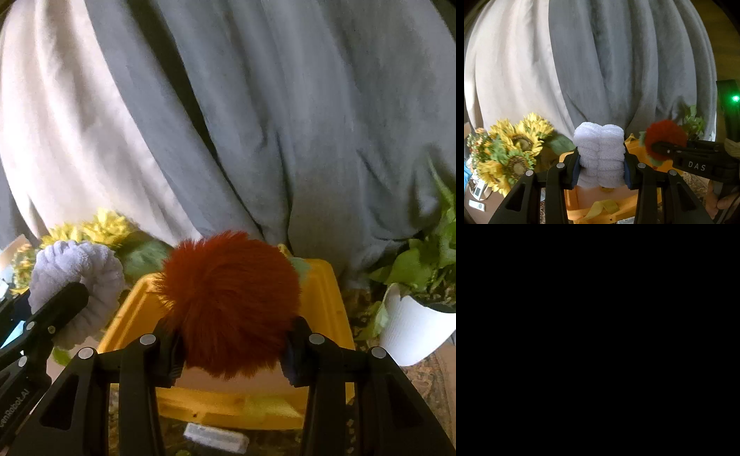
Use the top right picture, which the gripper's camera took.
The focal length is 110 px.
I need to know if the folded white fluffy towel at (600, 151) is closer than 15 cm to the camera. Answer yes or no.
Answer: yes
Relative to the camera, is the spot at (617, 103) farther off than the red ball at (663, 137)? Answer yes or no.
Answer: yes
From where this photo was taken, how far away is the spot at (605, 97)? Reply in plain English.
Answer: Approximately 32 cm.
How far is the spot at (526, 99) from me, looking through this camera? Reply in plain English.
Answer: Close to 29 cm.
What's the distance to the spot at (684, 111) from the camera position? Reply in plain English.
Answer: About 36 cm from the camera.
